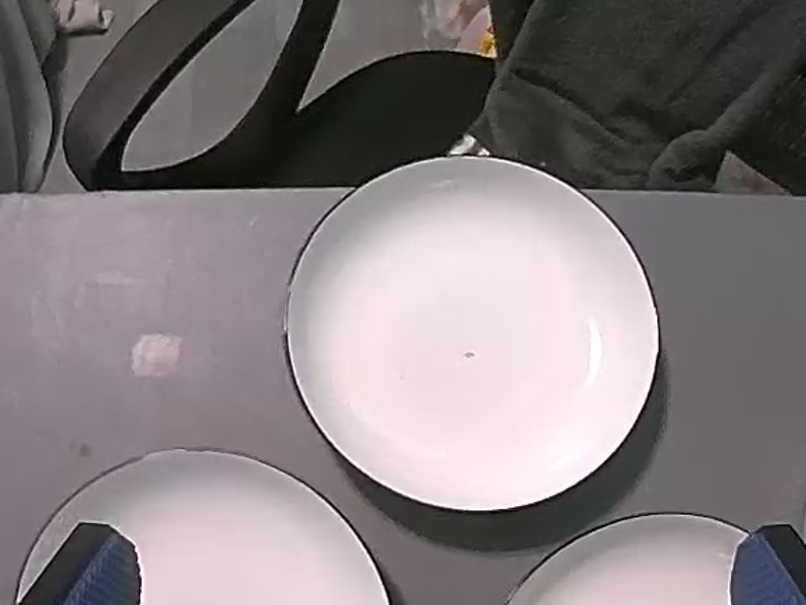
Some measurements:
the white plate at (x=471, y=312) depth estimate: 387 millimeters
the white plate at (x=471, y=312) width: 159 millimeters
